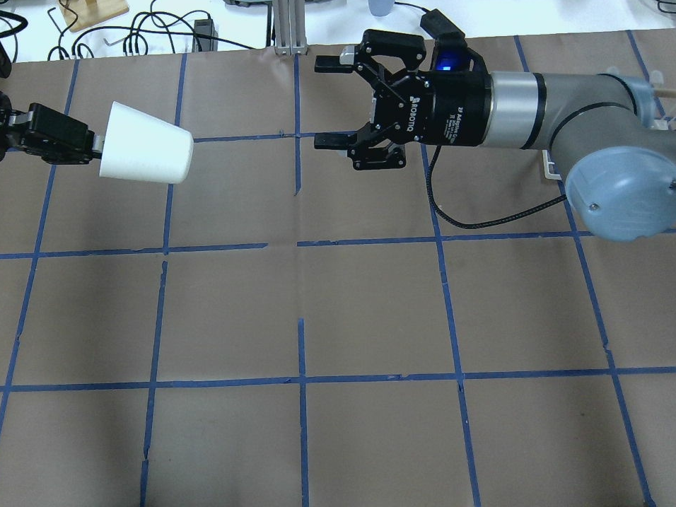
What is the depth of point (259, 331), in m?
0.82
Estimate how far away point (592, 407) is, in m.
0.75
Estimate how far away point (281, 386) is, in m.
0.78
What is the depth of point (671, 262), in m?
0.83
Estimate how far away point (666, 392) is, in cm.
74.8
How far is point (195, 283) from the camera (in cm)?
86.6
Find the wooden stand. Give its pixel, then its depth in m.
(89, 11), 1.258 m
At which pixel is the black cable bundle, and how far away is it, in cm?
(153, 13), 124.7 cm
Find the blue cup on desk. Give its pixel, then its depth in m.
(380, 7), 1.187 m
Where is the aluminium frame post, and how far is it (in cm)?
(289, 13), 97.0 cm
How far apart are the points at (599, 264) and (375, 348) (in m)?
0.41
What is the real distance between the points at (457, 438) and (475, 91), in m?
0.51
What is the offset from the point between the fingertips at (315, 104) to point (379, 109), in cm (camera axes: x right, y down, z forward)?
6.5, 1.0, -1.6
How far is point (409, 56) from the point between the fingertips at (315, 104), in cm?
10.9
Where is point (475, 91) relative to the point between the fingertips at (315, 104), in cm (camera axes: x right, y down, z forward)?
15.0, 0.4, -5.3
